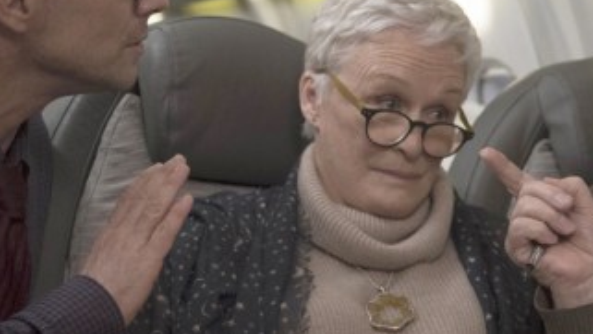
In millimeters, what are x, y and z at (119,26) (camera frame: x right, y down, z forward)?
(-281, -224, 2297)

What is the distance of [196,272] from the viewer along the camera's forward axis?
7.87ft

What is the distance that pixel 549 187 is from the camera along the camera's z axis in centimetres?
230

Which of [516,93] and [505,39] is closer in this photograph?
[516,93]

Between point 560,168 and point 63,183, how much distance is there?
1.05 meters

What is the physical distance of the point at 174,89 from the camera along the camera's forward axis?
2661 millimetres

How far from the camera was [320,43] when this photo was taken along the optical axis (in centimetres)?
258

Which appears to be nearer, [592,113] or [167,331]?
[167,331]

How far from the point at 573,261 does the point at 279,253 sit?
0.49 m

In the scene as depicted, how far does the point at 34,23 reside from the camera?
7.27ft

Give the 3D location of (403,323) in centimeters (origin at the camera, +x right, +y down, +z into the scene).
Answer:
(18, 26, 241)

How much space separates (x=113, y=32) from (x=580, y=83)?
114 centimetres

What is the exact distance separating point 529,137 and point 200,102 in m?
0.72

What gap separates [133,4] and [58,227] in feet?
1.48

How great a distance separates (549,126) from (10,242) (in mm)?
1226

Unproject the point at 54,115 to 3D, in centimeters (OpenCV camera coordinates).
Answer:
(-44, -9, 264)

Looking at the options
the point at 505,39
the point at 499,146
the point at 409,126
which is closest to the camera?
the point at 409,126

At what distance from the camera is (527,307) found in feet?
8.37

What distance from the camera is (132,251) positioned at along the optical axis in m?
2.16

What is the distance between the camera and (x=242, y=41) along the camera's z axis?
2762mm

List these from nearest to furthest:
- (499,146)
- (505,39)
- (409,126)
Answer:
(409,126)
(499,146)
(505,39)

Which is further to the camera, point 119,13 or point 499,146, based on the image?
point 499,146

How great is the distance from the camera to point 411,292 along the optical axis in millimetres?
2479
